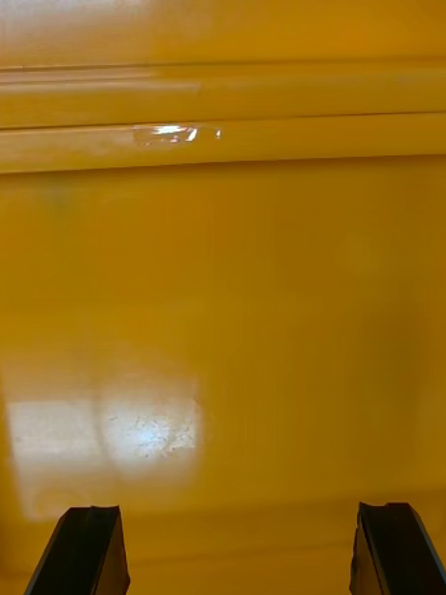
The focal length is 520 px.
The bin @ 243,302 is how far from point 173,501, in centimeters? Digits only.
14
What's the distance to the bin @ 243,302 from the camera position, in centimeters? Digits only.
28
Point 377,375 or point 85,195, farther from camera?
point 377,375
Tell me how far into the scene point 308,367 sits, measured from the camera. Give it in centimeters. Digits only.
30
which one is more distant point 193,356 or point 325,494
point 325,494
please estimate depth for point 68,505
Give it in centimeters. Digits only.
33
